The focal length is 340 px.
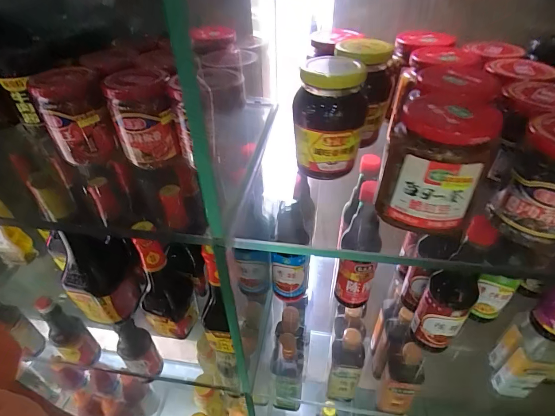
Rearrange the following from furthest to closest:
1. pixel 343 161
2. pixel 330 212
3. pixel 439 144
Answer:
pixel 330 212 > pixel 343 161 > pixel 439 144

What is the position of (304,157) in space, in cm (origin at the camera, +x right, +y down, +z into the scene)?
(2.7, -5.1, 34.2)

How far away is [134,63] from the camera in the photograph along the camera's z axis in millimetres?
371

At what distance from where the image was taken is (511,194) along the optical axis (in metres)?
0.271

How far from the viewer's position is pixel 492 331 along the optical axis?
3.114 feet

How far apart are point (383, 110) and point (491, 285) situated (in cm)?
33.5

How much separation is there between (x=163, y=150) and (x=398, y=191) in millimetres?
236

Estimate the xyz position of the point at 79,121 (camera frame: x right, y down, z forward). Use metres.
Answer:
(-0.206, -0.090, 0.352)

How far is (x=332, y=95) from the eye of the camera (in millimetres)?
302

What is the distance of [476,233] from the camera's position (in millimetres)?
403

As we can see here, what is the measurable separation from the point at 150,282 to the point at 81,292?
123mm

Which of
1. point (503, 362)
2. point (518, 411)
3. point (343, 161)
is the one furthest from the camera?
point (518, 411)

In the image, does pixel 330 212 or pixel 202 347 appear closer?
pixel 330 212

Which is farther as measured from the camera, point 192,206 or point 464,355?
point 464,355

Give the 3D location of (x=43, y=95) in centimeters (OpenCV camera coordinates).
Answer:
(-23.3, -11.2, 33.8)

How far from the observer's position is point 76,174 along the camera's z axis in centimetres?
51.4

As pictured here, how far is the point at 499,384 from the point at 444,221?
2.271 ft

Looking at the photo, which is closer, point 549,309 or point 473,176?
point 473,176

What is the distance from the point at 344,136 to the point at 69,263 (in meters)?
0.435

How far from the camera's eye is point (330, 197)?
615 millimetres

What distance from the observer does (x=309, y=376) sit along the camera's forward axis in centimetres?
98.0

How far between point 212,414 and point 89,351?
36.1 centimetres

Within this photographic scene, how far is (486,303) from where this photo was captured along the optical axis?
1.759 feet
